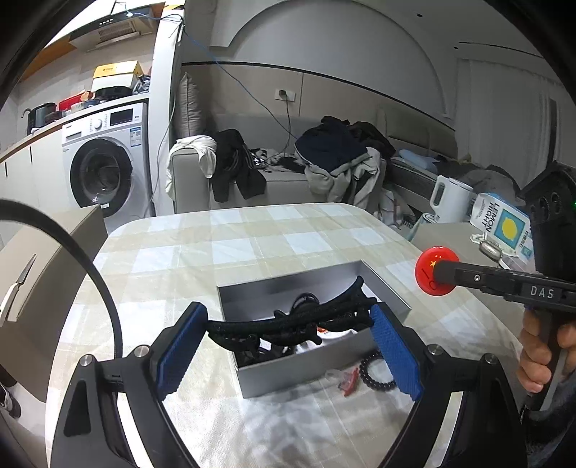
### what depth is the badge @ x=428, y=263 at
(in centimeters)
15.6 centimeters.

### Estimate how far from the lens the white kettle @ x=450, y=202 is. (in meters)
0.764 meters.

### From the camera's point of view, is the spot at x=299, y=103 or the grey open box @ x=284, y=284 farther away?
The spot at x=299, y=103.

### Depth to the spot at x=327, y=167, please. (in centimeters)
122.5 centimeters.

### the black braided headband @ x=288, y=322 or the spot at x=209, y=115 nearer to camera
The black braided headband @ x=288, y=322.

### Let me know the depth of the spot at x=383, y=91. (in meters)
1.755 meters.

